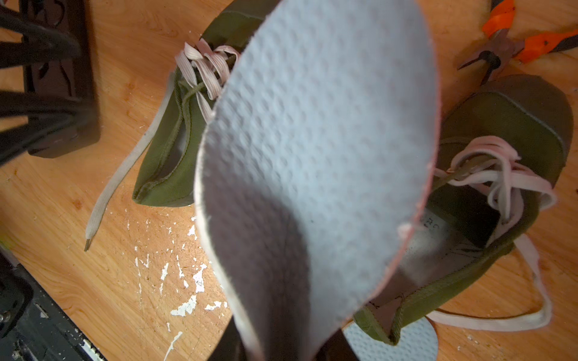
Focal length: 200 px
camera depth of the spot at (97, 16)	0.320 m
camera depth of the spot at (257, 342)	0.065 m
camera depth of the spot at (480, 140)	0.144 m
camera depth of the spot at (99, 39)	0.315 m
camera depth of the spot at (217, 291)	0.245 m
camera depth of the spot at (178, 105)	0.216 m
